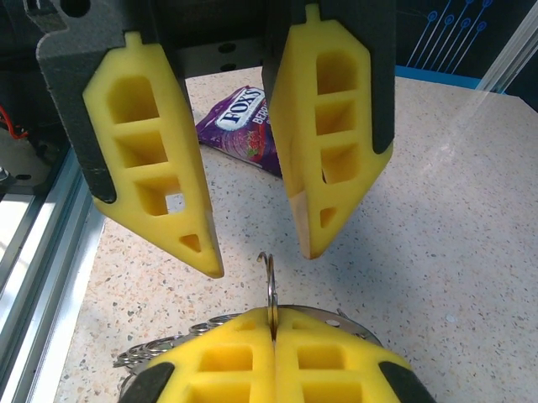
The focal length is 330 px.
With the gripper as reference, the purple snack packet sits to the left.
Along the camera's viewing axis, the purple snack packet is 346 mm out.
